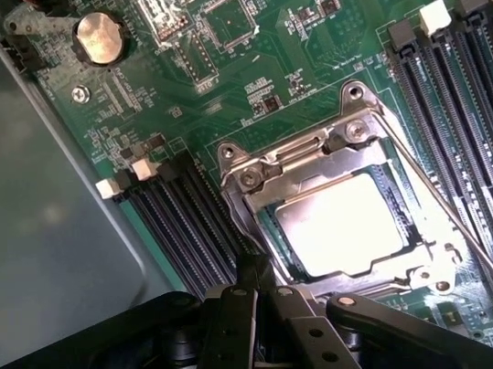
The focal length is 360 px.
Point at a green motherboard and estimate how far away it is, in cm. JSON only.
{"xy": [208, 49], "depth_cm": 14.2}
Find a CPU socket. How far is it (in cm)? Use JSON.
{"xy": [340, 204], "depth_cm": 14.5}
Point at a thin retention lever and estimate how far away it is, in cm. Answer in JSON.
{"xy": [461, 223], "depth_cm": 14.3}
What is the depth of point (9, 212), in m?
0.13
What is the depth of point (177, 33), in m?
0.14
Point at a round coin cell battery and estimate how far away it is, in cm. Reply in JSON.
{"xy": [103, 35], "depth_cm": 14.3}
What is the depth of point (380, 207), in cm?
14.3
